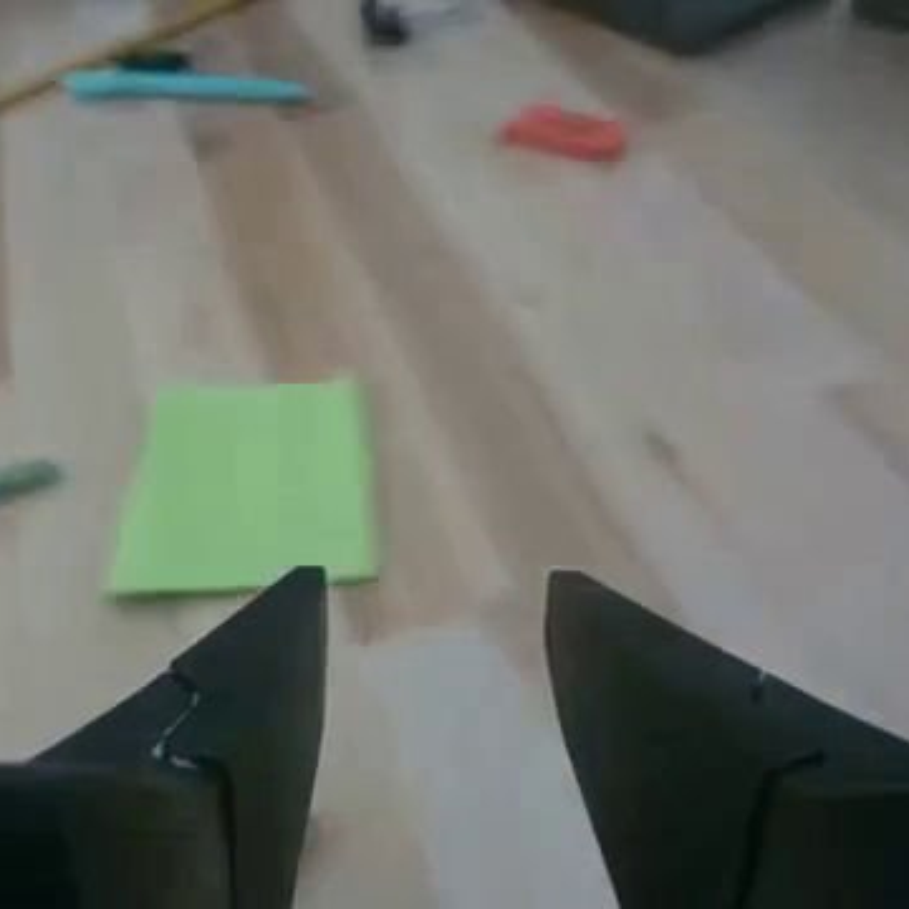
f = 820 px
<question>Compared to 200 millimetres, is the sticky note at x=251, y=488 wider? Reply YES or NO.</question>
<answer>NO</answer>
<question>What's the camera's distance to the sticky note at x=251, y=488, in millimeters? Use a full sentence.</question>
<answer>From where the picture was taken, the sticky note at x=251, y=488 is about 247 millimetres away.</answer>
